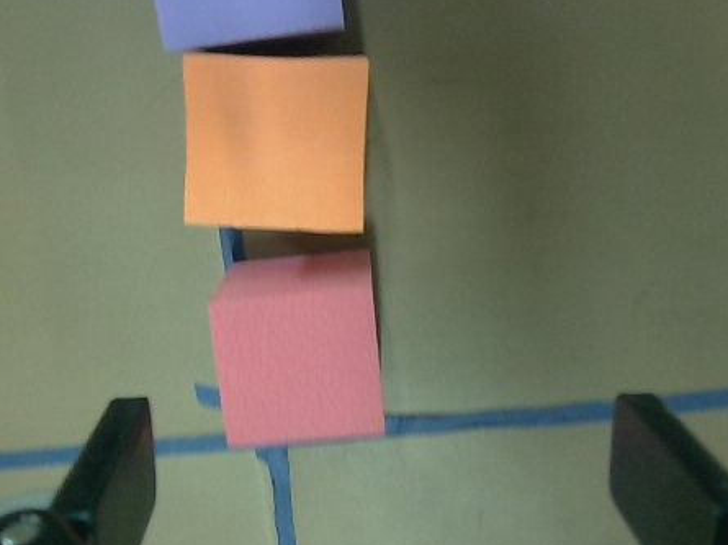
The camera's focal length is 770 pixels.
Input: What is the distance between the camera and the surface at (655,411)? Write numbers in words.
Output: fourteen centimetres
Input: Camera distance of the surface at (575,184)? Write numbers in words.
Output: thirty-two centimetres
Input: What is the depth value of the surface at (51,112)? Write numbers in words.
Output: thirty-one centimetres
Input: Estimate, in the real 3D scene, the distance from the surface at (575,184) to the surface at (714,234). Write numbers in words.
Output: six centimetres
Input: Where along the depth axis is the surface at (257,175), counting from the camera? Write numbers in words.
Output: twenty-six centimetres
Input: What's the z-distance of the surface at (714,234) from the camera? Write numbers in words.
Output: thirty-three centimetres
